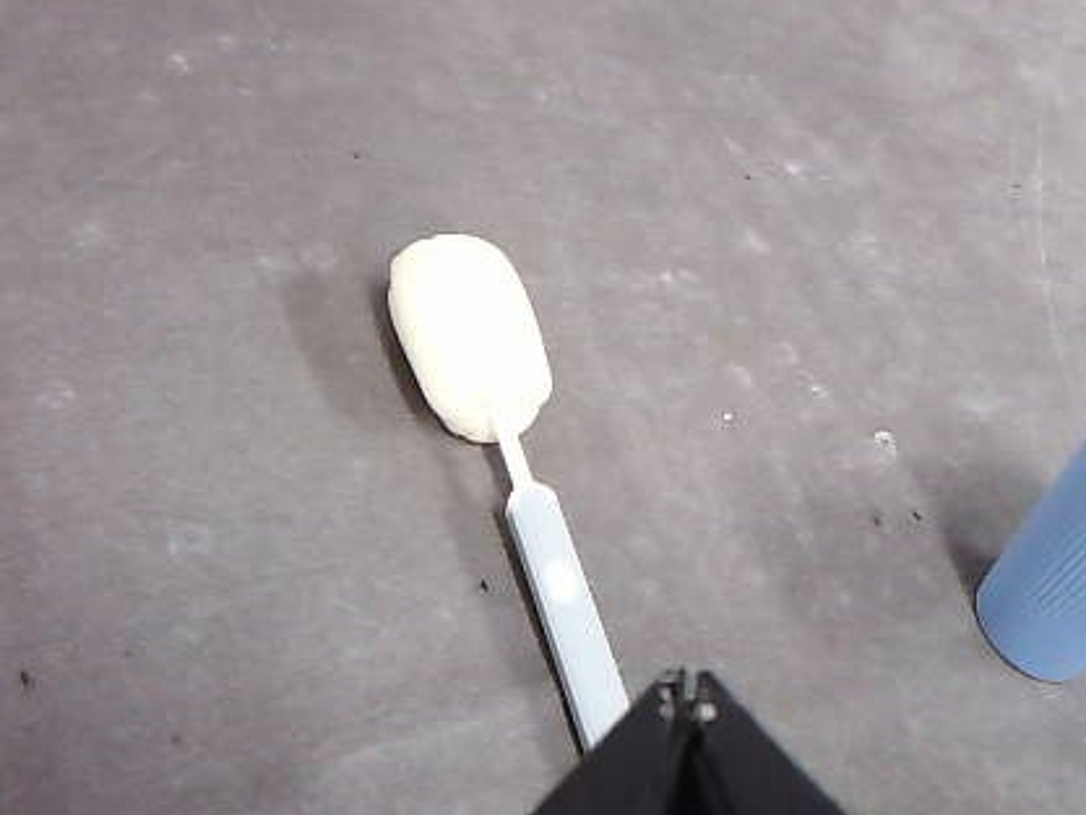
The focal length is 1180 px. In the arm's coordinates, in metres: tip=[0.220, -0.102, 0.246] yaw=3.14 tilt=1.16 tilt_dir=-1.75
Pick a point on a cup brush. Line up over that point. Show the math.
Cup brush: at (556, 584)
Spot straight below the gripper: below the picture
Offset right in the picture ≈ 0.035 m
Offset up in the picture ≈ 0.188 m
Picture right, in the arm's axes = (cos(yaw), sin(yaw)) = (cos(3.14), sin(3.14)) = (-1.000, 0.002)
Picture up, in the arm's axes = (-sin(yaw), cos(yaw)) = (-0.002, -1.000)
Move = offset right × picture right + offset up × picture up = 0.035 × (-1.000, 0.002) + 0.188 × (-0.002, -1.000) = (-0.035, -0.188) m
New position = tip + move = (0.220, -0.102) + (-0.035, -0.188) = (0.185, -0.290) m
Distance to move = √((-0.035)² + (-0.188)²) = 0.191 m
Lined up before moving (within 0.02 m)? 0.191 ≥ 0.02, so no
